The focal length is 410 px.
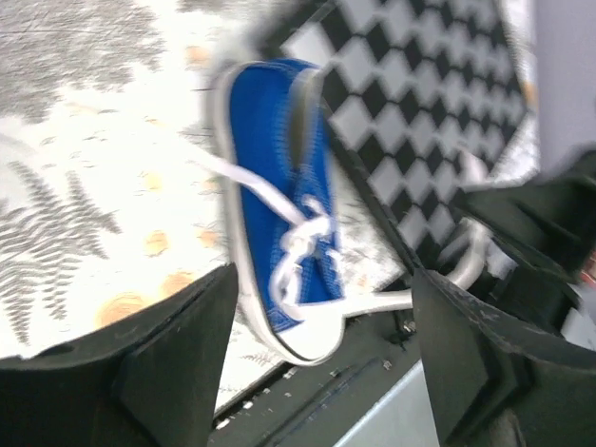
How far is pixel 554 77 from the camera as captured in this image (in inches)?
23.25

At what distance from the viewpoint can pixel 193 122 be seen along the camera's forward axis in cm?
30.3

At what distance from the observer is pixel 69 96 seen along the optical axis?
25.7 centimetres

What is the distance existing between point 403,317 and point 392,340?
0.101ft

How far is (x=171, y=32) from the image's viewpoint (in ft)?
0.93

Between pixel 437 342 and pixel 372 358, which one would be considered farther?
pixel 372 358

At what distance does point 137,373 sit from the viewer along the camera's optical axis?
0.08m

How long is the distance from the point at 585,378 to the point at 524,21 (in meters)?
0.66

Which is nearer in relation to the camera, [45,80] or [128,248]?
[45,80]

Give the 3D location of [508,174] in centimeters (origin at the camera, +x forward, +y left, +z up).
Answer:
(58.8, -31.6, 7.4)

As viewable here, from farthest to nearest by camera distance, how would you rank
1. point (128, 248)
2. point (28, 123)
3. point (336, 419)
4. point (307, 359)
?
point (336, 419), point (307, 359), point (128, 248), point (28, 123)

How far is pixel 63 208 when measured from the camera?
10.36 inches

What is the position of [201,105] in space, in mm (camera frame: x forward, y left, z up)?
(304, 69, 86)

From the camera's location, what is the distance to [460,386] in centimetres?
9.5

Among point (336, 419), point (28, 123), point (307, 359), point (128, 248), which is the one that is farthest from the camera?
point (336, 419)

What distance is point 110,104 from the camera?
0.27 metres

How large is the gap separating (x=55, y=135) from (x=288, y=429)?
0.32 m

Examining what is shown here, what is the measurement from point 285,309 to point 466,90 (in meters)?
0.33

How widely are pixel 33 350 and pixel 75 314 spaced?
30 millimetres

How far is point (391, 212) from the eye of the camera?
16.30 inches

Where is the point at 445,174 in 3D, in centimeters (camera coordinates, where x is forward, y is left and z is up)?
(46.1, -17.1, 5.7)

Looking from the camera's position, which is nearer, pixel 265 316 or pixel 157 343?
pixel 157 343

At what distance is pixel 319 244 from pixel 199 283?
196mm
